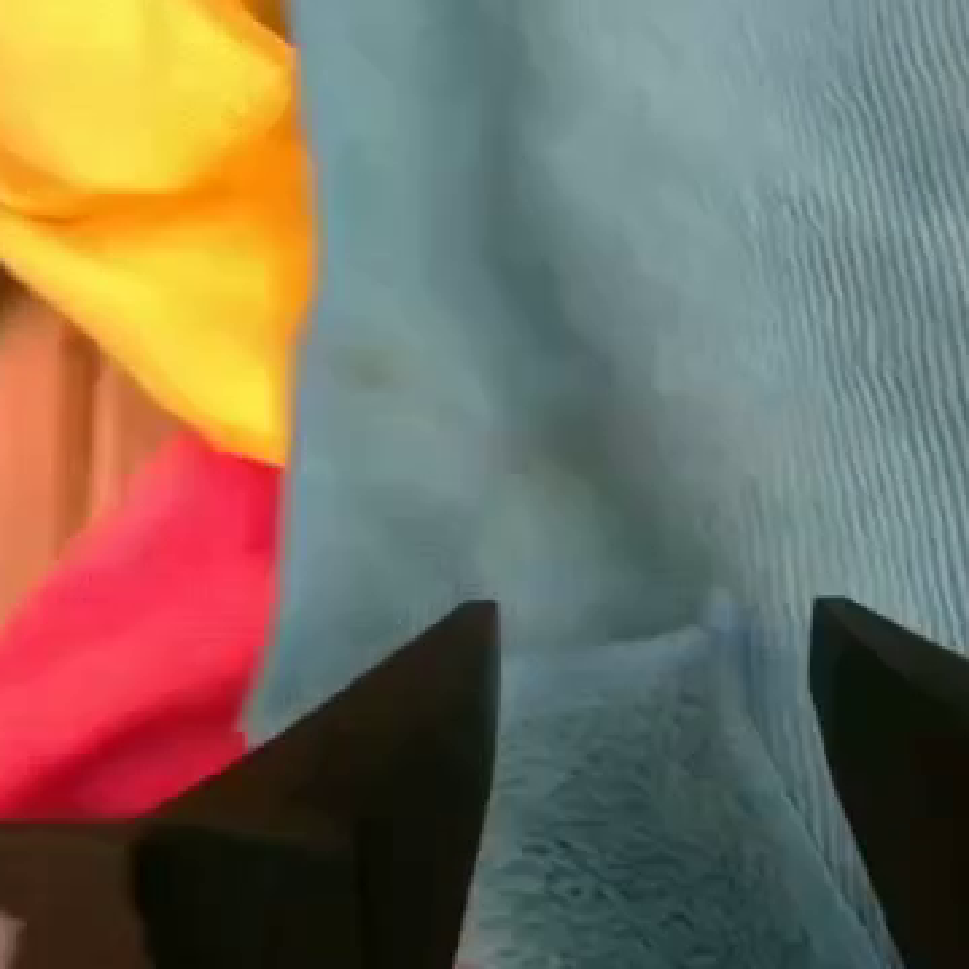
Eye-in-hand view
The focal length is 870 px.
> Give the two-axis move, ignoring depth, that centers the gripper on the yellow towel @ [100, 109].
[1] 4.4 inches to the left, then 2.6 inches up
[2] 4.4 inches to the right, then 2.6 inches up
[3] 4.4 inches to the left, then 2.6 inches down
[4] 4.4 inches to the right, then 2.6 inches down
[1]
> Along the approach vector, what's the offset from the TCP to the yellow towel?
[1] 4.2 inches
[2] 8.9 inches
[1]
